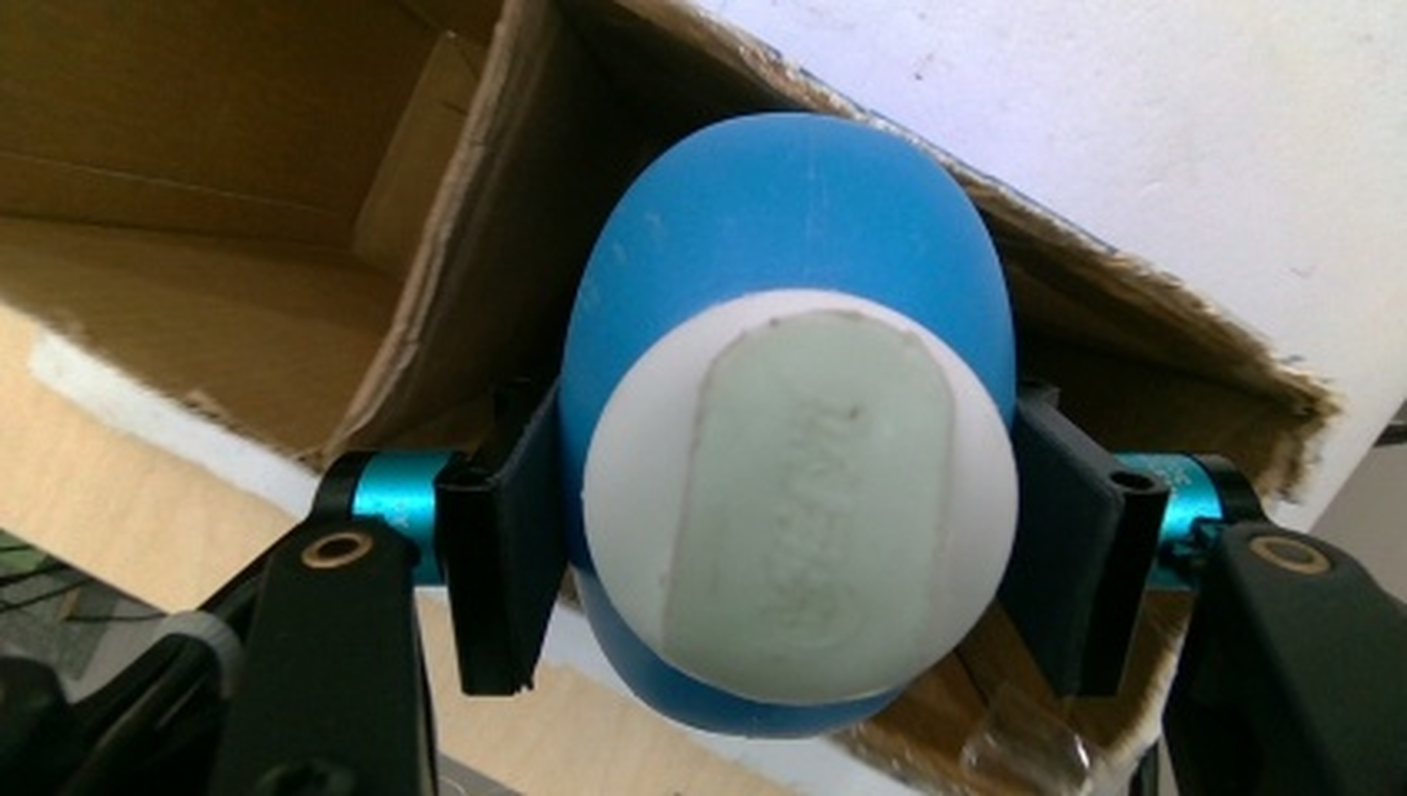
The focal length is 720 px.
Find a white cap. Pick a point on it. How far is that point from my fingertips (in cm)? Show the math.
Where the fingertips would meet: pixel (765, 445), depth ≈ 11.4 cm
White cap: pixel (798, 495), depth ≈ 6.9 cm
Forward = object depth - fingertip depth = 6.9 - 11.4 = -4.5 cm
Right of the fingertips ≈ -0.1 cm
Down from the fingertips ≈ 0.2 cm
Straight-line distance = √(forward² + right² + down²) = √((-4.5)² + (-0.1)² + 0.2²) = 4.5 cm
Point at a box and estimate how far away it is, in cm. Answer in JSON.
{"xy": [313, 180], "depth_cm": 24.9}
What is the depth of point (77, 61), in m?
0.15
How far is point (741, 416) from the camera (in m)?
0.07
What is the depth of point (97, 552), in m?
0.35
